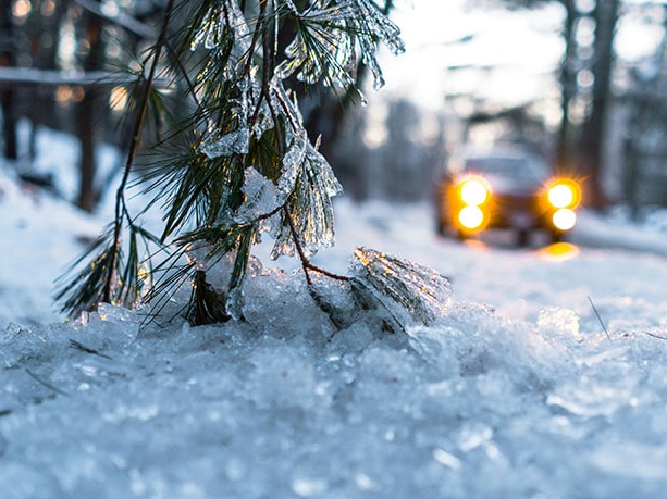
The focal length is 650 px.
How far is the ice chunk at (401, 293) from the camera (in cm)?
174.0
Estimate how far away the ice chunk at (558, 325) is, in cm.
179.4
